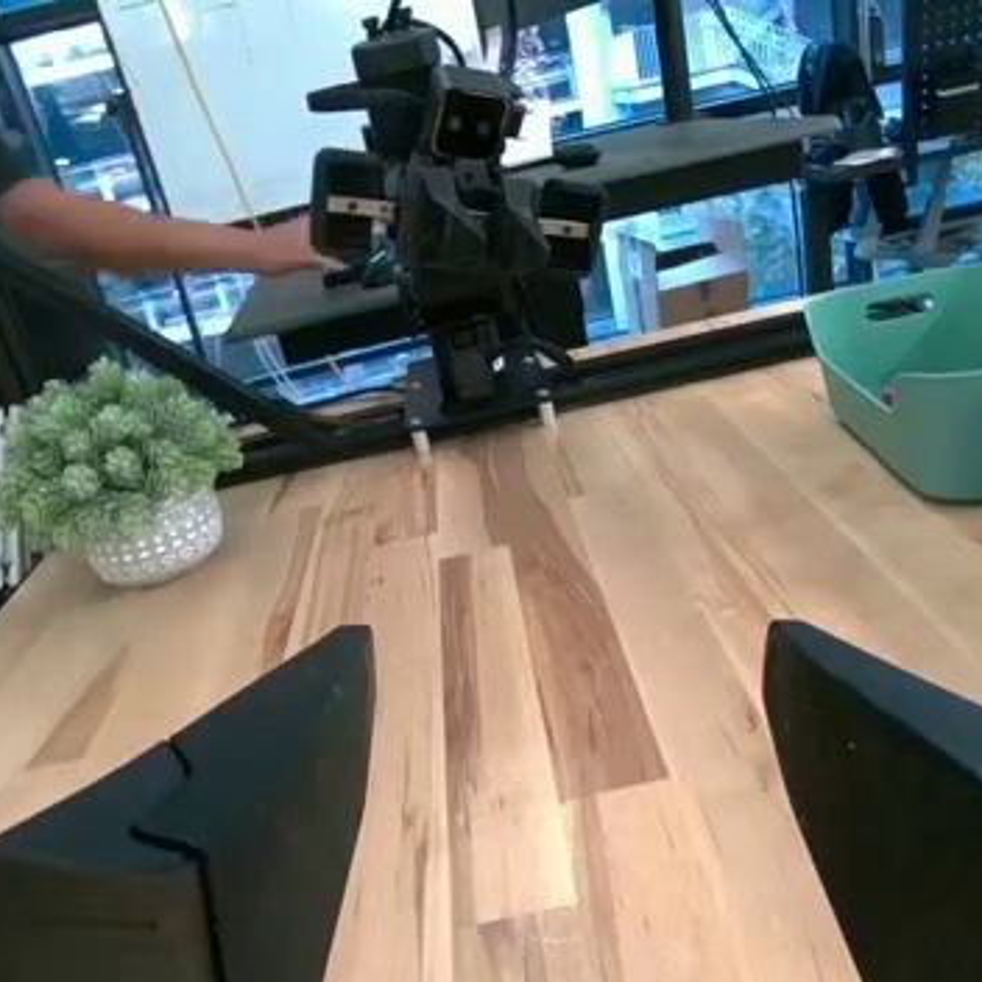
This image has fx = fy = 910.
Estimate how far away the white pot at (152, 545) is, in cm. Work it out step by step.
Real span: about 8.7 cm
Edges: (105, 580), (221, 509)
Span in the image = sqrt((221 - 105)^2 + (580 - 509)^2) = 136 px
Depth = focal length * real span / span in the image = 910 * 8.7 / 136 = 58.2 cm
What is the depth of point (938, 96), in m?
2.176
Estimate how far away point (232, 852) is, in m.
0.064
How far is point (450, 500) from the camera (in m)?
0.638
